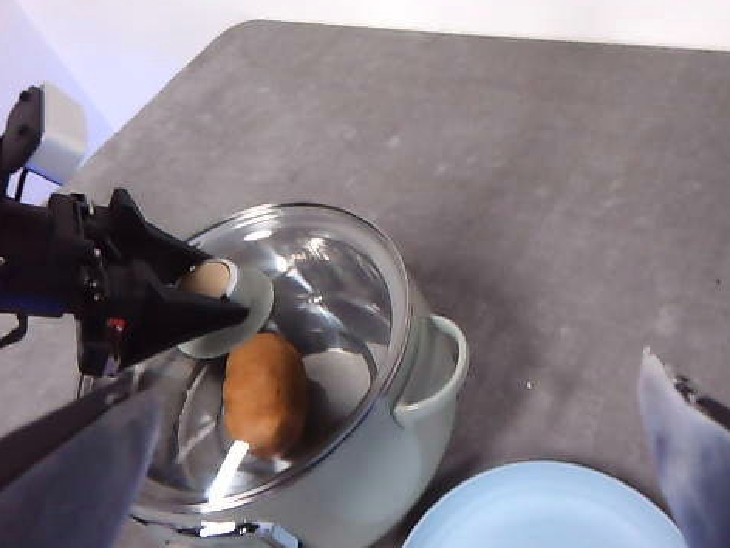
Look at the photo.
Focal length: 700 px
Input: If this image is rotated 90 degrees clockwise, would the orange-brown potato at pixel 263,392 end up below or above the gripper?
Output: above
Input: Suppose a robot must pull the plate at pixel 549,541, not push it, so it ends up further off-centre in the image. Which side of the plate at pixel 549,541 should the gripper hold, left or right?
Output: right
